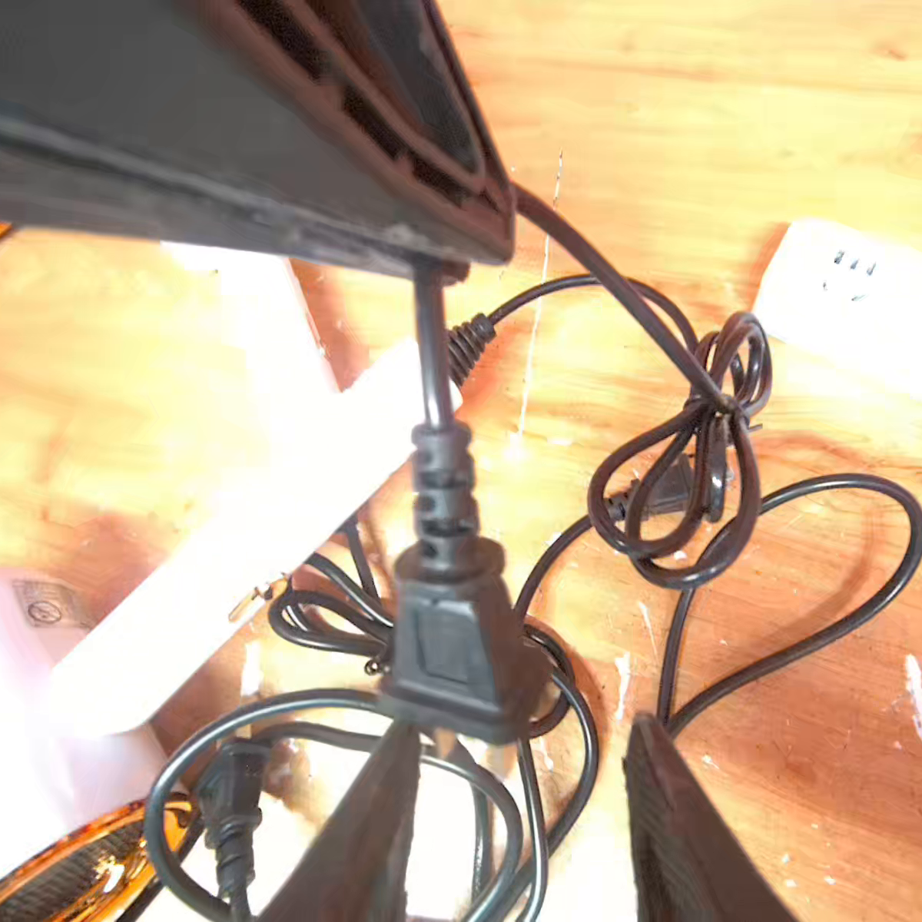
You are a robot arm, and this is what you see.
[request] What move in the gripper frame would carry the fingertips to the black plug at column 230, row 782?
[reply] left: 102mm, down: 86mm and forward: 47mm
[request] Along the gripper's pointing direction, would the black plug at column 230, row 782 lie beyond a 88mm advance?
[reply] no
